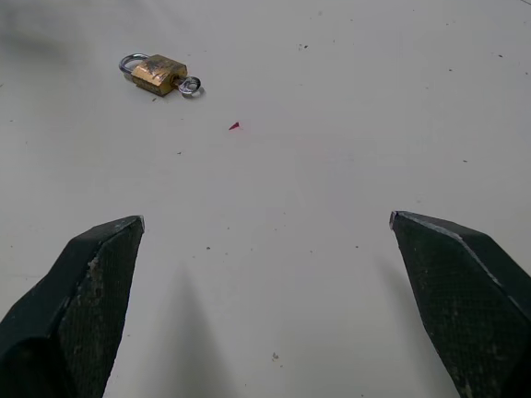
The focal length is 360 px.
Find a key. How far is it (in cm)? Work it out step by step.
Location: (189, 85)
Opposite edges: (182, 95), (198, 79)
Apparent size = √((198 − 182)² + (95 − 79)²) = 23 px
Physical size ≈ 1.3 cm
Distance from the camera = focal length × physical size / apparent size = 360 × 1.3 / 23 = 20.3 cm
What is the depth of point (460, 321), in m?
0.072
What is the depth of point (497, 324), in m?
0.063
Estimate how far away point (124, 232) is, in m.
0.088
